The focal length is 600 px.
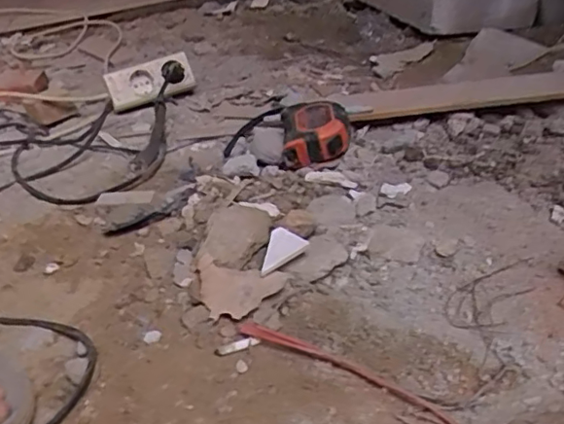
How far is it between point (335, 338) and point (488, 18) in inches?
30.17

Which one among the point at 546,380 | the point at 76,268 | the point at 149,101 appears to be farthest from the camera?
the point at 149,101

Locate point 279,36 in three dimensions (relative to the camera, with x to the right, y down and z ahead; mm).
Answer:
(-5, -358, 1227)

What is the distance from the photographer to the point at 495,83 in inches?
31.63

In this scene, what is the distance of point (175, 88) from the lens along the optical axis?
36.64 inches

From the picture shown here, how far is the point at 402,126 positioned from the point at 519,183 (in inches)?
6.77

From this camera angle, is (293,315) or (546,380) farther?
(293,315)

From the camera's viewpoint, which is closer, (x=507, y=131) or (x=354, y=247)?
(x=354, y=247)

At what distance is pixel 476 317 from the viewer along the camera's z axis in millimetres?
494

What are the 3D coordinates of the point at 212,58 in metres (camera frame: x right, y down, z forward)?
(-0.133, -0.292, 1.148)

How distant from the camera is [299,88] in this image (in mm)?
925

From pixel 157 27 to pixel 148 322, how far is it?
3.508 feet

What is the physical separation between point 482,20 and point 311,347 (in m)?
0.811

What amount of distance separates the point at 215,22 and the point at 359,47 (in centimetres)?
43.8

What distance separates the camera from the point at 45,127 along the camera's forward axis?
91.2 centimetres

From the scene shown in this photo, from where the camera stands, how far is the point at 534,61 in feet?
2.978

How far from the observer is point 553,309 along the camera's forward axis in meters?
0.505

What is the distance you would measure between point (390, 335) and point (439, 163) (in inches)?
11.26

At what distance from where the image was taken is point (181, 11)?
1.411 m

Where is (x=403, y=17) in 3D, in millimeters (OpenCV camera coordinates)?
(220, -355, 1094)

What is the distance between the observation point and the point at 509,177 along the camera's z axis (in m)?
0.677

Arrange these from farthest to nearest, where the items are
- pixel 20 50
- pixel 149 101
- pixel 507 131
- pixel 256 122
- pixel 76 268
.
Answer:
pixel 20 50
pixel 149 101
pixel 256 122
pixel 507 131
pixel 76 268

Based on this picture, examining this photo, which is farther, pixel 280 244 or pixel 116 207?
pixel 116 207
